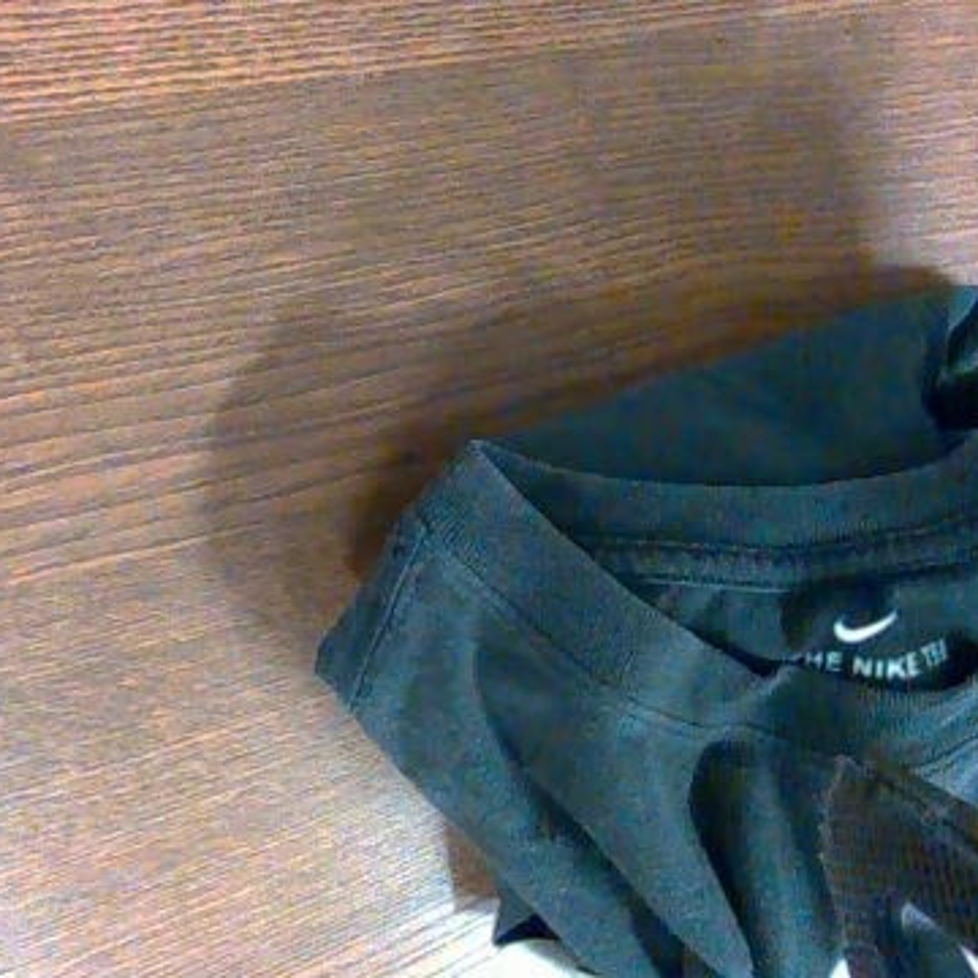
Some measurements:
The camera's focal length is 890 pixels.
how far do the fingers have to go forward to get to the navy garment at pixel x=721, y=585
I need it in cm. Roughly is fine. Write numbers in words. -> ten centimetres
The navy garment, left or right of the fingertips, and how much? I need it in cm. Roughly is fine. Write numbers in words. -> right by seven centimetres
